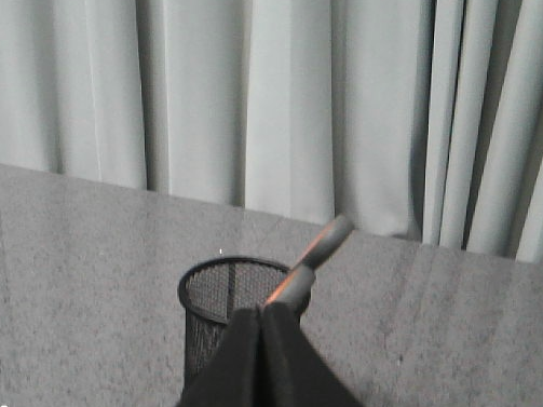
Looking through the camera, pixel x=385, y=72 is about 0.66 meters away.
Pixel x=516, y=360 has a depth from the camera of 0.46 meters.
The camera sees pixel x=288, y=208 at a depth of 0.71 meters.
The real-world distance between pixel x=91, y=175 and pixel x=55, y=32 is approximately 0.21 meters.
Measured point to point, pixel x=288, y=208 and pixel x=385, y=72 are 0.21 meters apart.
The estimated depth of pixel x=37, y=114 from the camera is 0.79 meters.
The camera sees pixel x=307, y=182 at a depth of 0.69 meters.
